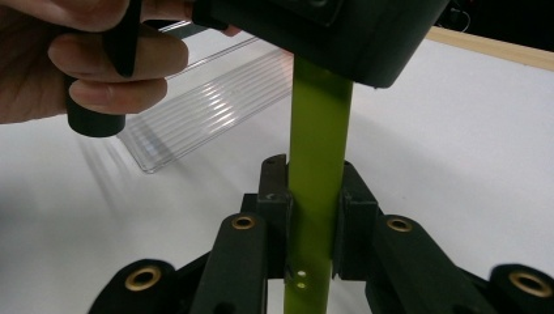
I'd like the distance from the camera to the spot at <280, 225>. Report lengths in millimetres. 76 millimetres
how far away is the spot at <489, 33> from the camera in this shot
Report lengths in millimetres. 1255 millimetres
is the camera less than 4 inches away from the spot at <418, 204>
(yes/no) no
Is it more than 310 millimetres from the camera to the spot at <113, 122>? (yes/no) no
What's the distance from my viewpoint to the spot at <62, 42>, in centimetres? 11 centimetres
